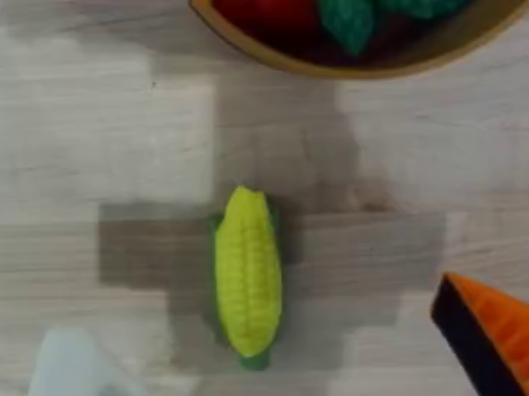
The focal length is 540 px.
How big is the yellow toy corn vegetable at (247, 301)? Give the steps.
Real span ~ 9.3 cm
Endpoints: (247, 189), (247, 367)
Span in the image = 367 - 189 = 178 px
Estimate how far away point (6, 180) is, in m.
0.270
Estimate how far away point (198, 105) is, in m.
0.262
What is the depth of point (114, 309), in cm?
29.3
